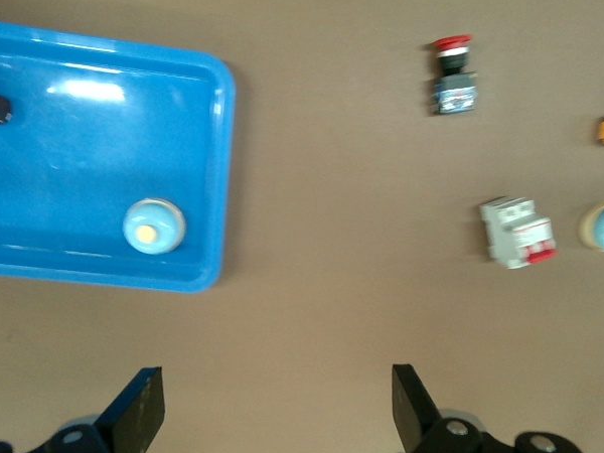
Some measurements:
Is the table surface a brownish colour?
Yes, it is.
Compute the depth of the spot located at (x=152, y=225) in camera coordinates. In centimetres, please. Tell me briefly.
Estimated at 41.9 cm.
Out of the spot at pixel (x=578, y=108) and the spot at pixel (x=374, y=403), which is closer in? Tell me briefly.
Should be the spot at pixel (x=578, y=108).
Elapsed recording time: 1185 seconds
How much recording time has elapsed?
The elapsed recording time is 1185 seconds.
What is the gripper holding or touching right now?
Nothing; its jaws are open and empty.
Going by depth from the camera, is the spot at pixel (x=466, y=375) the nearer one relative to the spot at pixel (x=409, y=406)? (Y/N)
N
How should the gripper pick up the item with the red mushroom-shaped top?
Grip its body gently, without pressing the top.
